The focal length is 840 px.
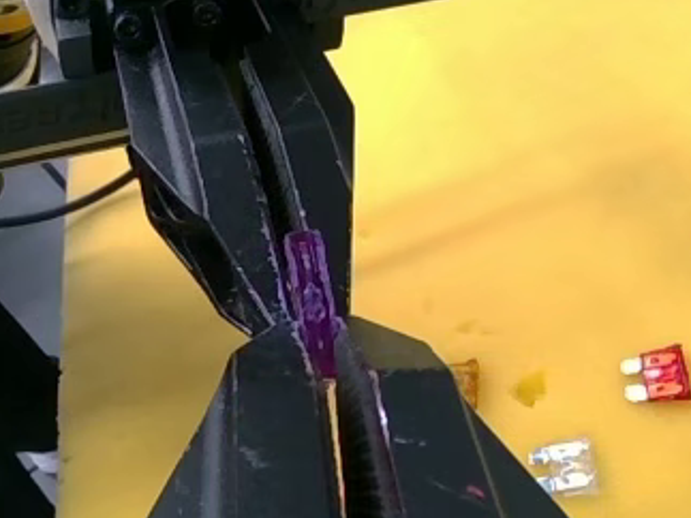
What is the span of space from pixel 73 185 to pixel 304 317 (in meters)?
0.387

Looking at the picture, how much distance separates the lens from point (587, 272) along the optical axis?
30.9 centimetres

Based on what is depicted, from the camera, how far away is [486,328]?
12.10 inches

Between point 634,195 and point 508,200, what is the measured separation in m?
0.047

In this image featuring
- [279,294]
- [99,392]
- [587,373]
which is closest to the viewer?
[279,294]

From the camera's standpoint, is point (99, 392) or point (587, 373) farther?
point (99, 392)

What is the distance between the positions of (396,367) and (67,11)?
0.370 feet

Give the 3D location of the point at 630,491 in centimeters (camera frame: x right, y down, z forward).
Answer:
(8.3, 6.8, 25.3)

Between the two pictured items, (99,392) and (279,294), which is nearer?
(279,294)

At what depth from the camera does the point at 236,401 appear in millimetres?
73

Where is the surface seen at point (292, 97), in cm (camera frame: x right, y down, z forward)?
(-0.8, -2.5, 13.0)

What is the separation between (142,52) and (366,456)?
9.6 centimetres

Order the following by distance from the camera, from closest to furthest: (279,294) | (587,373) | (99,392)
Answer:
(279,294)
(587,373)
(99,392)

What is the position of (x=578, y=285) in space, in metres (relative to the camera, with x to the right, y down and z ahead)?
(0.082, 0.010, 0.307)

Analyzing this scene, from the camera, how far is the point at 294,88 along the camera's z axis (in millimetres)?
132

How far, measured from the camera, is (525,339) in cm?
29.9

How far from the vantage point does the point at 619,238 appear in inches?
12.41

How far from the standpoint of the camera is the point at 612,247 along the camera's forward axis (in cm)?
31.4

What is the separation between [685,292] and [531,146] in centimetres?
9.6

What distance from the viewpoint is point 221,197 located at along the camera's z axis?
0.114 m

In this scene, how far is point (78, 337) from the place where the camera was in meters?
0.372

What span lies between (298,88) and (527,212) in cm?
21.9
